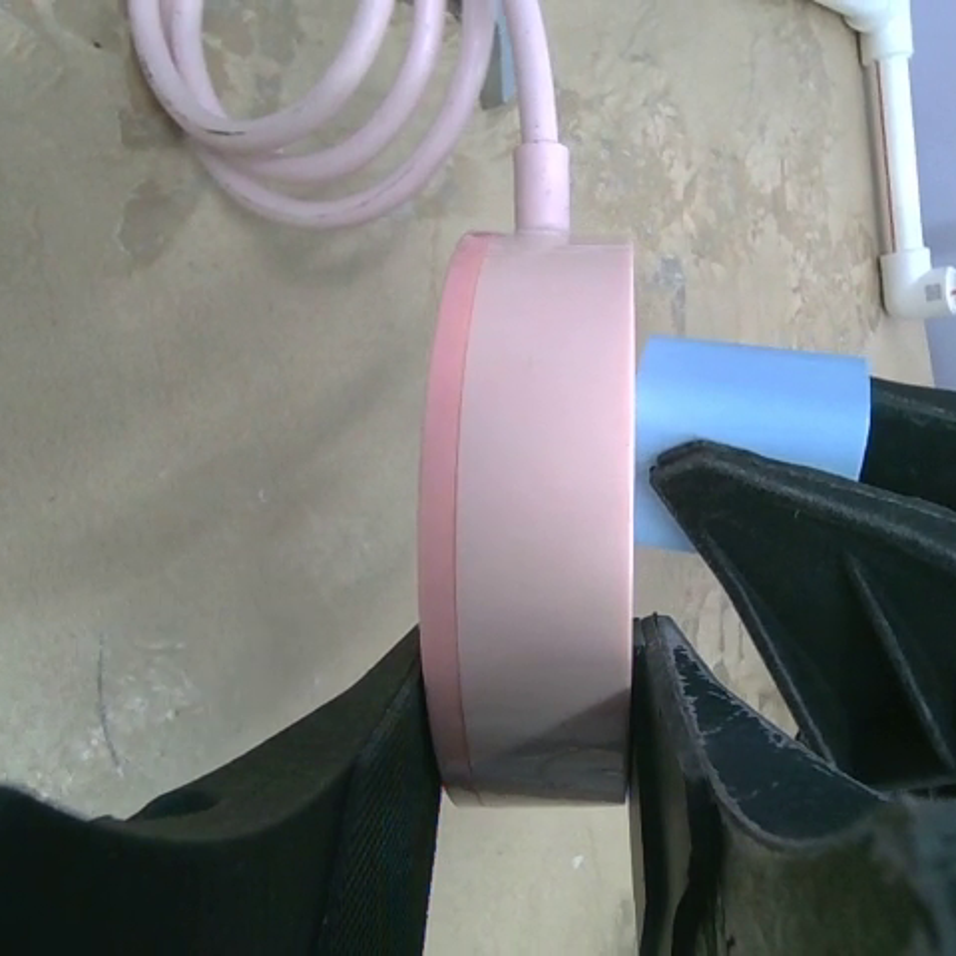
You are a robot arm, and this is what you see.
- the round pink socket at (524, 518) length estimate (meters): 0.082
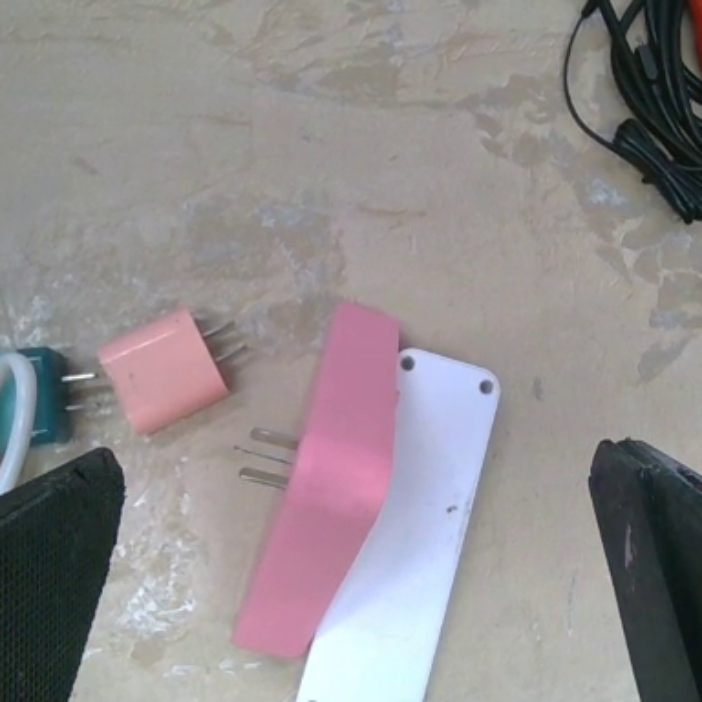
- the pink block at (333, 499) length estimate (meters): 0.147
